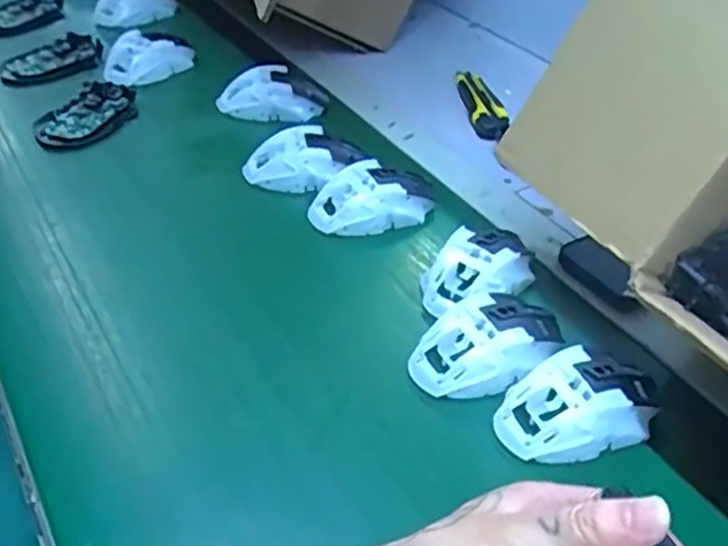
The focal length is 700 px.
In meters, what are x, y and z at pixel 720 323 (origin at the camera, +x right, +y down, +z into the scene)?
(0.200, 0.028, 0.381)

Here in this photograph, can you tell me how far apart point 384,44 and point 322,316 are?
40.4 centimetres

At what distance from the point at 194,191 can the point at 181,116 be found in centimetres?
10.8

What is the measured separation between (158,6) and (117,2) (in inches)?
2.27

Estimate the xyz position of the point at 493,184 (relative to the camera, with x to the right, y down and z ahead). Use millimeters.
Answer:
(125, -85, 664)

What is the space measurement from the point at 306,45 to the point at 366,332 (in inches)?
13.66

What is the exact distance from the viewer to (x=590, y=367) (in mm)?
445

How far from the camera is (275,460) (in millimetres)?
775

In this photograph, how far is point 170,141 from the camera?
0.71 m

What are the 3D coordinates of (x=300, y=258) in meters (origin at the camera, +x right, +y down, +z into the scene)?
(-0.064, -0.015, 0.709)

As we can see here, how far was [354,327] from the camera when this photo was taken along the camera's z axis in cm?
73.3

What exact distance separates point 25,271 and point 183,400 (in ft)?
0.94

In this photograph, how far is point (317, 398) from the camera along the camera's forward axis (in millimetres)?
768

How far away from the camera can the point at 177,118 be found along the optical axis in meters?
0.73

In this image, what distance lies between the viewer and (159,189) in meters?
0.68

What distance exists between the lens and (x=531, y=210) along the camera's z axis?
0.64 meters

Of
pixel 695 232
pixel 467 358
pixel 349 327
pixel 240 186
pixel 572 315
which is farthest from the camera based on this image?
pixel 349 327

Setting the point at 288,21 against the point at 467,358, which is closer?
the point at 467,358

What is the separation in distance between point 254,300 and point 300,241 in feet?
0.31

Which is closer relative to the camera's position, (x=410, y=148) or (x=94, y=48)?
(x=410, y=148)

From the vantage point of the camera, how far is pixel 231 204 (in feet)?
2.24

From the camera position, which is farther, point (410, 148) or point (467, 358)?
point (410, 148)

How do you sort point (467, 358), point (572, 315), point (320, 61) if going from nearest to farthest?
point (467, 358), point (572, 315), point (320, 61)
